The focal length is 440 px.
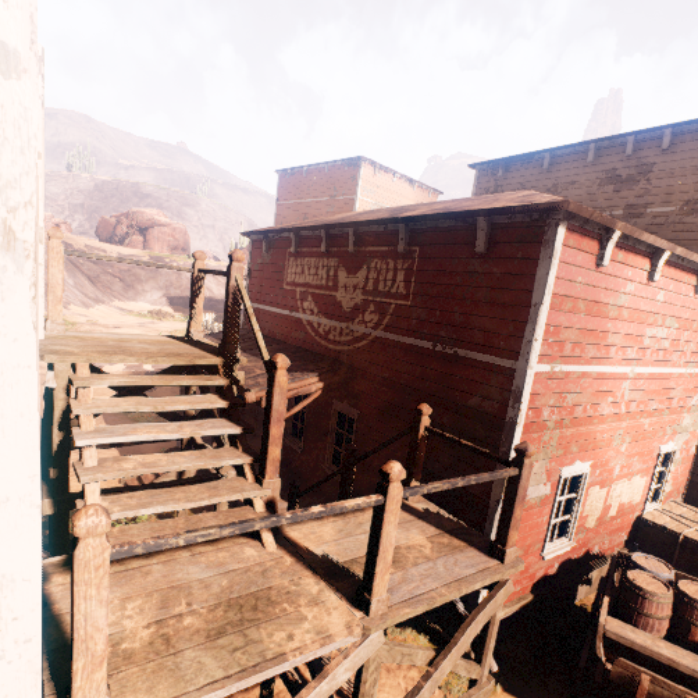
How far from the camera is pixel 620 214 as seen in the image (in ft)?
44.3

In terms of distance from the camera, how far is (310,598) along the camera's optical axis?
3294 mm

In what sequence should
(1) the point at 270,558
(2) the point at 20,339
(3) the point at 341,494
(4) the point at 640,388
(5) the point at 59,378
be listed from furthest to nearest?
(4) the point at 640,388 → (3) the point at 341,494 → (5) the point at 59,378 → (1) the point at 270,558 → (2) the point at 20,339

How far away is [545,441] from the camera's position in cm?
685

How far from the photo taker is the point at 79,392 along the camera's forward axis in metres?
3.95

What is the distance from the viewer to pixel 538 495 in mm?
7055

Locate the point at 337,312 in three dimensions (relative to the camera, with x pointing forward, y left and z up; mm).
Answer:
(10049, 276, 796)

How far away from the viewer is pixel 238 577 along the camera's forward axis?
3425mm

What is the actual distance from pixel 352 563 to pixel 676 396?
9094 mm

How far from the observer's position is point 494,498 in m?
6.49

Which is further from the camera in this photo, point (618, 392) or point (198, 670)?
point (618, 392)

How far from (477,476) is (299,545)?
174cm

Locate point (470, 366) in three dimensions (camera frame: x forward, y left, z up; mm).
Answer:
(7006, -1897, -292)

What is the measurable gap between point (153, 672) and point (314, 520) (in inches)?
85.1

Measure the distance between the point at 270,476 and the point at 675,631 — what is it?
22.3 feet

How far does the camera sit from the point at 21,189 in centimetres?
118

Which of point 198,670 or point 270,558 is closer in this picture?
point 198,670

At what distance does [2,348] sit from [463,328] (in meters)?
6.57

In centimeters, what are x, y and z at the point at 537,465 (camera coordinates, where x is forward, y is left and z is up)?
(687, -293, -182)

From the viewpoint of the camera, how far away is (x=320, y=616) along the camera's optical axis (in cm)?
312

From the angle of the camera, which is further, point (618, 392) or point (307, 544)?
point (618, 392)

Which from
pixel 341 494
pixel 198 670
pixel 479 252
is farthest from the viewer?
pixel 479 252

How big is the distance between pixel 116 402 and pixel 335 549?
2.46m
